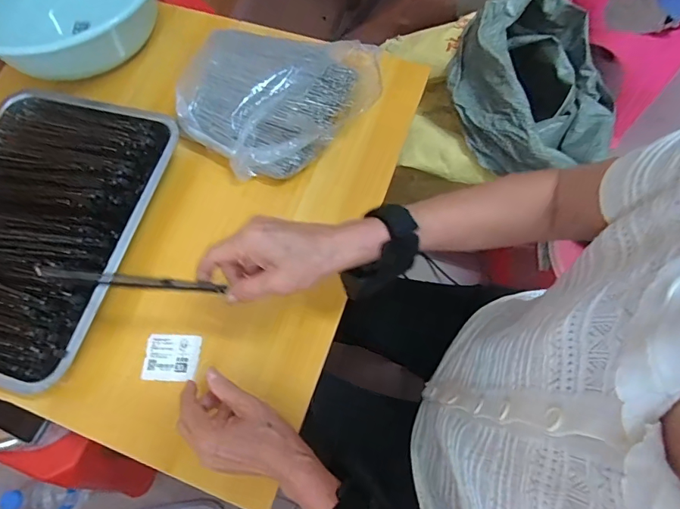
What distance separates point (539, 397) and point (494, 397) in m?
0.072

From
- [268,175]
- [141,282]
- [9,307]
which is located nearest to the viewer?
[141,282]

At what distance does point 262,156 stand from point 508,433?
384 mm

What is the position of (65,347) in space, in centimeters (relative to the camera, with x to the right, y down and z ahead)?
(-27.8, 9.4, 41.5)

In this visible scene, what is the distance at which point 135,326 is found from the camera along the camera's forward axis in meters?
0.462

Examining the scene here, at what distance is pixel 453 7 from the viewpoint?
3.061ft

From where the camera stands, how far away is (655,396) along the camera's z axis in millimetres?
208

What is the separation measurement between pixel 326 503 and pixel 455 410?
0.487 ft

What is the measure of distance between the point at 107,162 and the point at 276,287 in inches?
11.33

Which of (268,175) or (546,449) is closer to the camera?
(546,449)

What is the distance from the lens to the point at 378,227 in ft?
1.165

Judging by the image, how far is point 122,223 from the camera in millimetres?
483

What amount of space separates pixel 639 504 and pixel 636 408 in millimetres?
41

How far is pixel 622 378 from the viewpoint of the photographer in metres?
0.214

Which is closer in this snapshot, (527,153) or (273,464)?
(273,464)

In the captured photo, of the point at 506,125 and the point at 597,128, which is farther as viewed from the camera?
the point at 597,128

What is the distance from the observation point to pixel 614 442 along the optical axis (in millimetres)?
226

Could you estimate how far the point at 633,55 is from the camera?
3.233 ft

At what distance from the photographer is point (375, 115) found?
541 millimetres

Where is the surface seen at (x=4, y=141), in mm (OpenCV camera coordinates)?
(-419, -140, 511)

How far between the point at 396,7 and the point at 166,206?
697 mm

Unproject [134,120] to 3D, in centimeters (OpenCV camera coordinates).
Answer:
(-25.7, -16.6, 52.3)

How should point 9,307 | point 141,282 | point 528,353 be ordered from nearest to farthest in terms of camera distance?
point 528,353 → point 141,282 → point 9,307
